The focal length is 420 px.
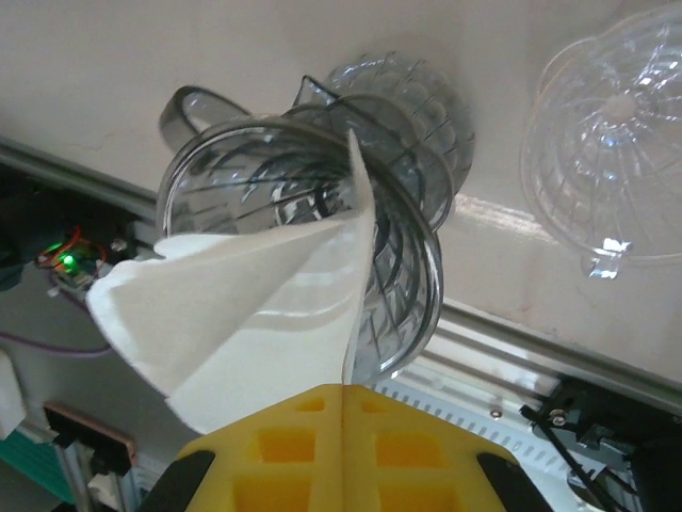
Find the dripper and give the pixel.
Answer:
(410, 257)

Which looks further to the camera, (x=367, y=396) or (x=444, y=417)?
(x=444, y=417)

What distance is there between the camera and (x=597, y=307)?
0.968 feet

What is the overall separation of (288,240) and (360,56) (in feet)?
0.64

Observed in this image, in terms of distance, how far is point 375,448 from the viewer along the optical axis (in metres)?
0.07

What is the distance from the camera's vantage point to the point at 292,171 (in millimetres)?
150

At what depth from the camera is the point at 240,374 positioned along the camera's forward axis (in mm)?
130

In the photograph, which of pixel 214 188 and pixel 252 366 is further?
pixel 214 188

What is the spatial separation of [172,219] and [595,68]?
0.23 metres

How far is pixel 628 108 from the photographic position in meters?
0.23

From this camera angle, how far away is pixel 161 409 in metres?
0.57

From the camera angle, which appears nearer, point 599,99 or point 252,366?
point 252,366

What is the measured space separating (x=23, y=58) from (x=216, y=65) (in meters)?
0.19

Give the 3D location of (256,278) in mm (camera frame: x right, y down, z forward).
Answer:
(-23, 6, 115)

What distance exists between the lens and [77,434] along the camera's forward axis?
678mm

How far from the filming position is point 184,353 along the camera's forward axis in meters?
0.12

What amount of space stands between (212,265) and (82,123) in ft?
1.11

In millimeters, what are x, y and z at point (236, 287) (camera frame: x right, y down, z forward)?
(-28, 9, 116)
